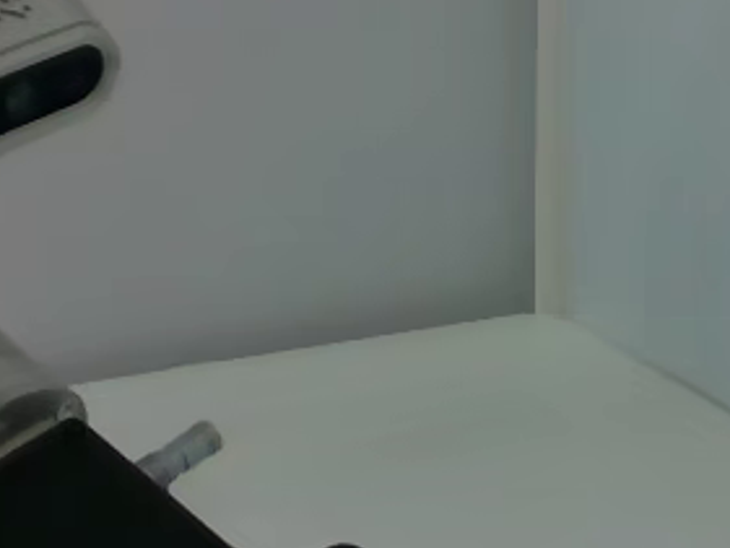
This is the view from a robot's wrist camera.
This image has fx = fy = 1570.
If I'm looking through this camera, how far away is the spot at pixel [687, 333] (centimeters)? approximately 73.6 centimeters
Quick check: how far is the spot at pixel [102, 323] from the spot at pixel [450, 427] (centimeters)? approximately 18.7 centimeters
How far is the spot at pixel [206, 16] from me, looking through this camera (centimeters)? approximately 75.3 centimeters
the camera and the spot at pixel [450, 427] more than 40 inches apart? no
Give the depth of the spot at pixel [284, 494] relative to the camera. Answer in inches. approximately 25.4 inches
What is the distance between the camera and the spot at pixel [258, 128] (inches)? approximately 30.6 inches
